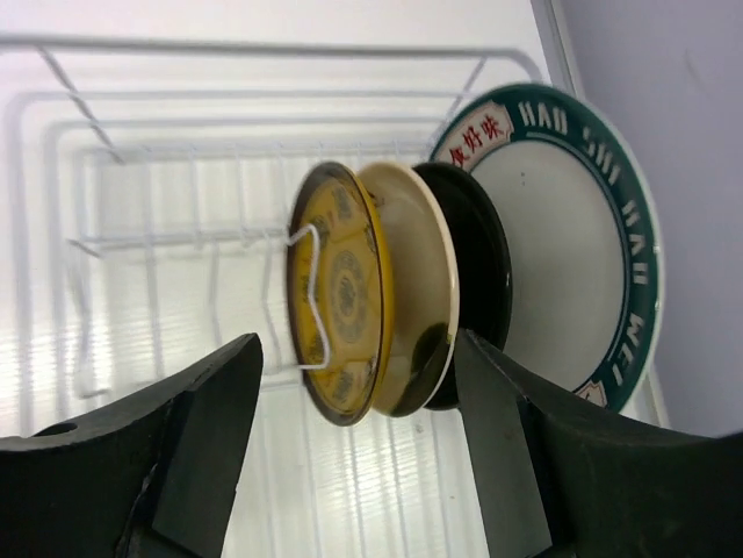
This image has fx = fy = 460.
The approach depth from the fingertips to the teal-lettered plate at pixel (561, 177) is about 0.107 m.
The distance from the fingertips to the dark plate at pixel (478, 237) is 0.111 m.
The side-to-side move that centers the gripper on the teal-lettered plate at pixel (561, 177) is 0.100 m right.
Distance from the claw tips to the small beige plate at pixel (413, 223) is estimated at 0.109 m.
